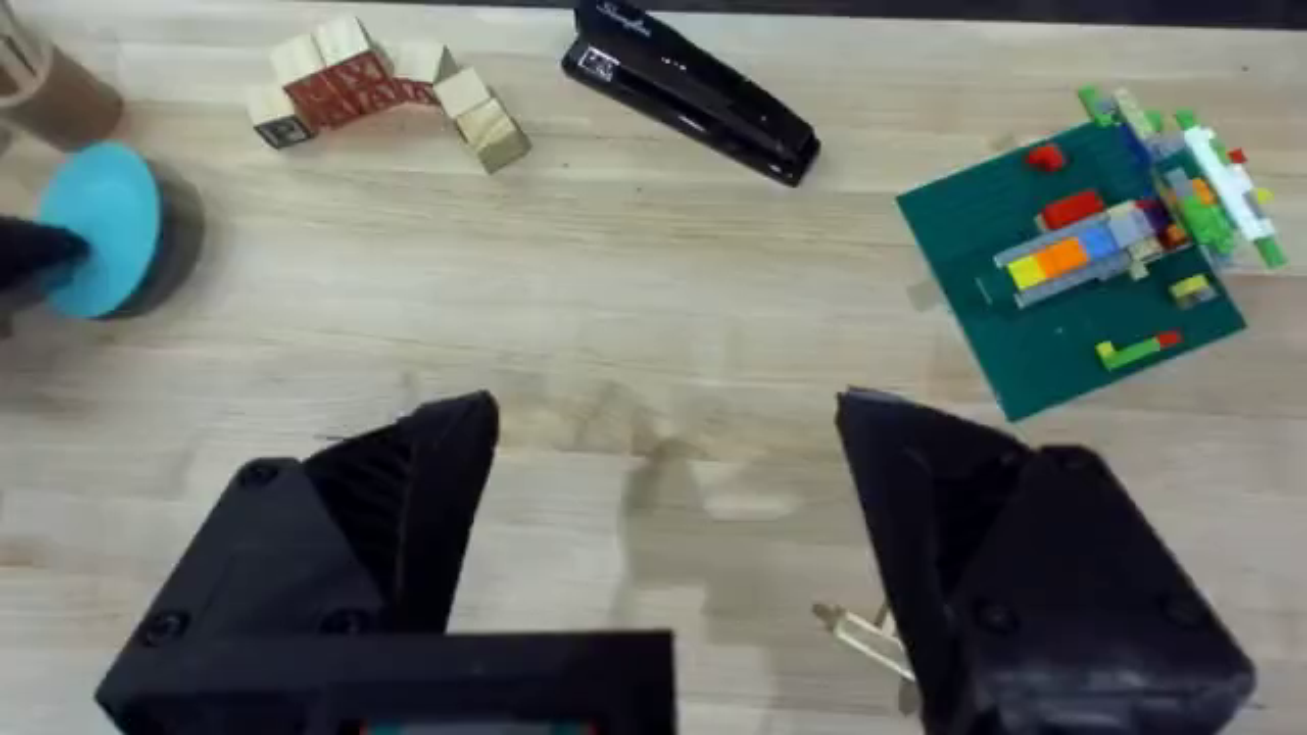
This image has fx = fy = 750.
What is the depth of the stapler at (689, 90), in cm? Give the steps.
Real size ~ 5.6 cm
Opposite edges: (672, 127), (708, 53)
Size in the image = sqrt((708 - 672)**2 + (127 - 53)**2) = 82 px
Depth = focal length * real size / size in the image = 750 * 5.6 / 82 = 51.2 cm
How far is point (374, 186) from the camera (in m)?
0.507
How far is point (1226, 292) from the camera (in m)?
0.461
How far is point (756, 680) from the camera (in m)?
0.424
